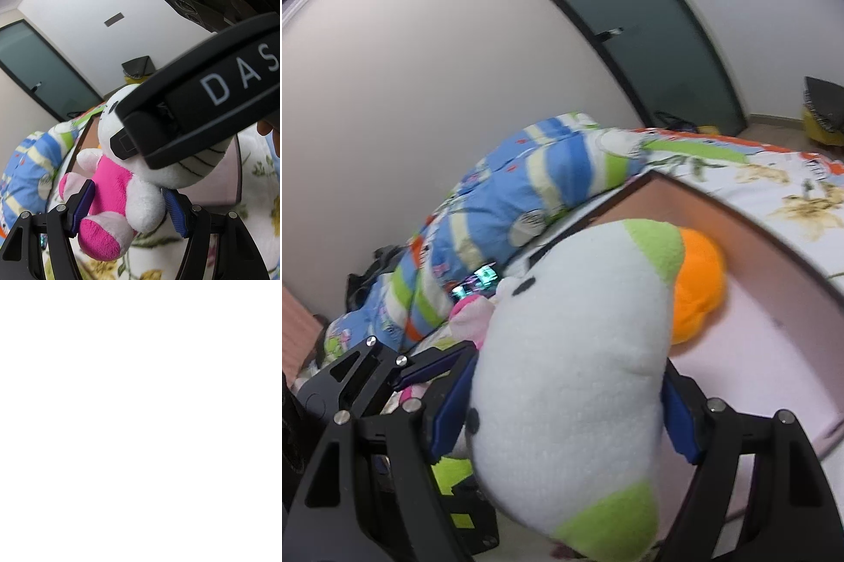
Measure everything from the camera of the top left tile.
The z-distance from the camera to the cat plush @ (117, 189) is 0.10m.
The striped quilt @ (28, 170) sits 0.37m from the camera.
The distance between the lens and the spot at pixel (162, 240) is 0.16m.
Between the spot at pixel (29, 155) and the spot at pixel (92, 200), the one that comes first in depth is the spot at pixel (92, 200).
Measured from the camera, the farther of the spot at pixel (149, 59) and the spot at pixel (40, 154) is the spot at pixel (149, 59).
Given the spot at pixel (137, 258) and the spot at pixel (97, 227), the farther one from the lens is the spot at pixel (137, 258).
